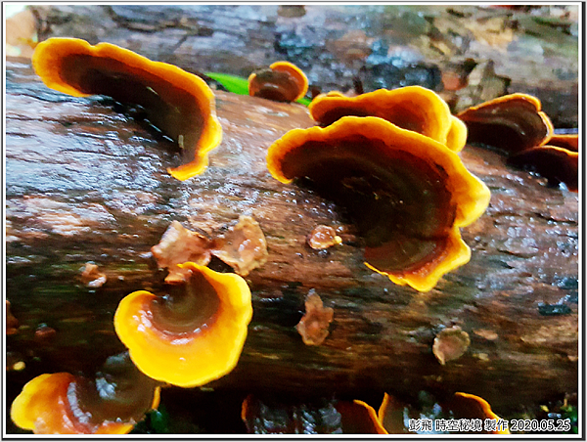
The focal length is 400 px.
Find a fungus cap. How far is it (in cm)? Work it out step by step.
Location: (388, 193)
Edges: (293, 130), (469, 249)
Span in pixels = sqrt((469 - 293)**2 + (249 - 130)**2) = 212 px
Physical span ~ 7.5 cm
Distance = focal length * physical span / span in pixels = 400 * 7.5 / 212 = 14.2 cm
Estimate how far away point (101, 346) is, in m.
0.154
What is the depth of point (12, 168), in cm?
14.2
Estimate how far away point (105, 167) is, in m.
0.151
